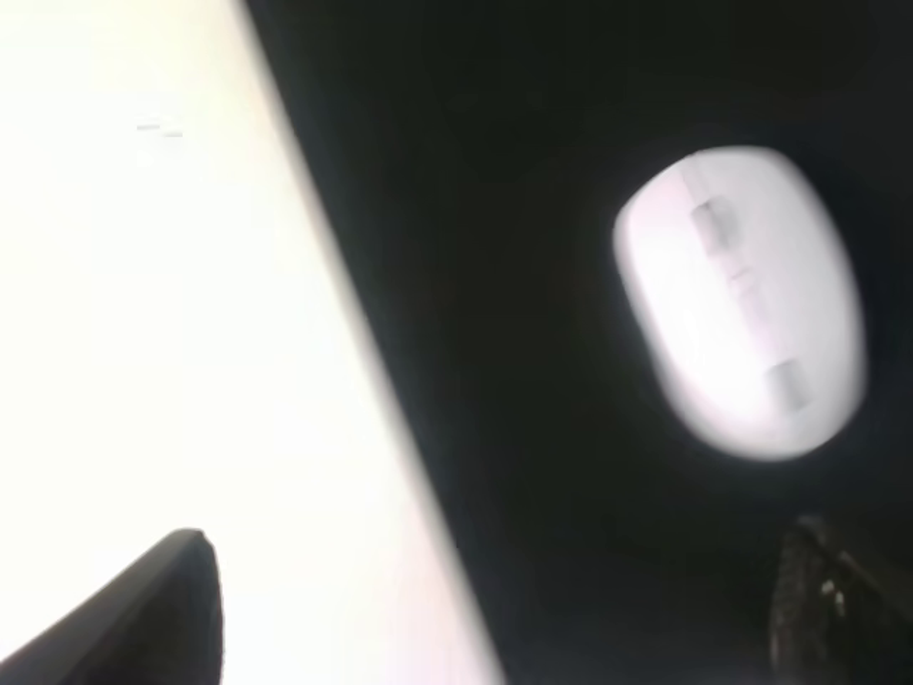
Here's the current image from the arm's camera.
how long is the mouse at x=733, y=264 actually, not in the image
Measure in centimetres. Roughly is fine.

Approximately 10 cm.

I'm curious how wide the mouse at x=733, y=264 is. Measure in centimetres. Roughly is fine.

Approximately 7 cm.

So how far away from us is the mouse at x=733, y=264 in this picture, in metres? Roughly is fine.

Approximately 0.26 m.

